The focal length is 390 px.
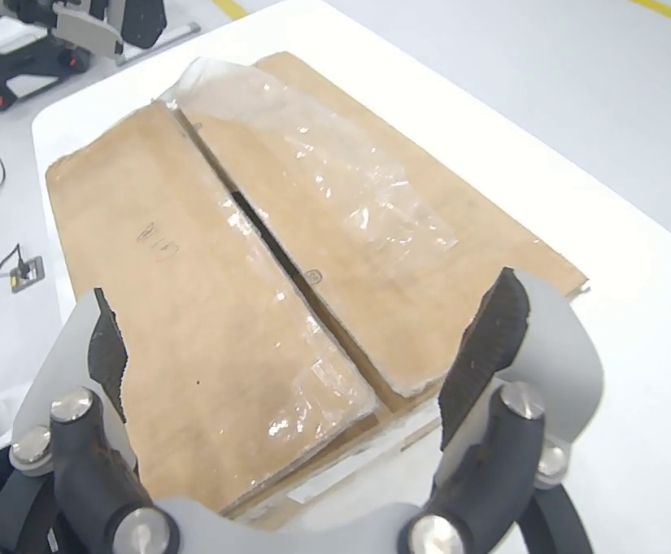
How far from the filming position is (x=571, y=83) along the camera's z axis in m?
1.494

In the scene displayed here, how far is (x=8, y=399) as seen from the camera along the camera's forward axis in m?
0.641

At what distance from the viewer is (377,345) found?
0.195 m

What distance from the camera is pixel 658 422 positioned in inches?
12.37

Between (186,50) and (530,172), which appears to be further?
(186,50)

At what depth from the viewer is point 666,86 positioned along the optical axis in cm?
144.3

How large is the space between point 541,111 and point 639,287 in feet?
4.262

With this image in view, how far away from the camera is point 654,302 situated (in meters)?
0.366

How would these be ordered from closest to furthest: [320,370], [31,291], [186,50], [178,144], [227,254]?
1. [320,370]
2. [227,254]
3. [178,144]
4. [186,50]
5. [31,291]

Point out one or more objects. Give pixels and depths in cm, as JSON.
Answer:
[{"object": "box", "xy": [180, 285], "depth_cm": 22.8}]

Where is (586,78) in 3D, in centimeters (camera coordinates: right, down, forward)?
(95.4, -75.5, 149.7)

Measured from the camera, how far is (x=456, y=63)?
1.612 metres

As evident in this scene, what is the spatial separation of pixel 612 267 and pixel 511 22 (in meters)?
1.825

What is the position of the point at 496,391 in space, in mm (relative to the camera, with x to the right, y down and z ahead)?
(32, 23, 81)

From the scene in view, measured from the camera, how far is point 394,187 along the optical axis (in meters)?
0.253

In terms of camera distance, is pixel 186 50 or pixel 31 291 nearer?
pixel 186 50

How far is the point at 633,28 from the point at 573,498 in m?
2.121

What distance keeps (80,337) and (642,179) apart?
156.5 centimetres
